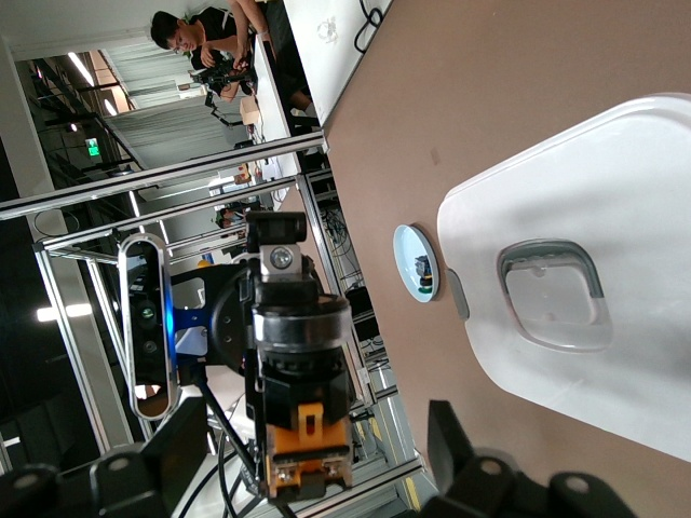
[INFO] depth at the surface at column 160, row 317 (inches): 10.8
[INFO] the surface at column 523, row 196 camera distance (inches): 13.5
[INFO] viewer distance to the surface at column 293, row 375 (inches): 6.3
[INFO] the surface at column 547, row 131 z-depth (inches): 19.8
[INFO] distance from the surface at column 160, row 317 to the surface at column 341, row 46 (inches): 38.0
